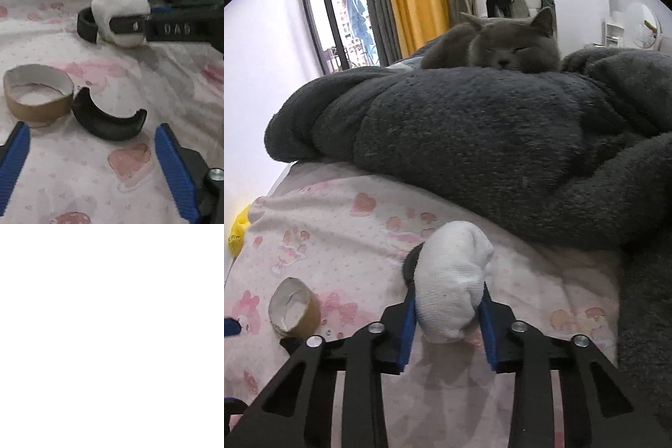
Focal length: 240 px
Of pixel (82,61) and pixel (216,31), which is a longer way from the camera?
I'd go with pixel (82,61).
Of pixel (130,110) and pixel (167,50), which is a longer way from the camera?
I'd go with pixel (167,50).
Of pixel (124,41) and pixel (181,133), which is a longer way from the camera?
I'd go with pixel (124,41).
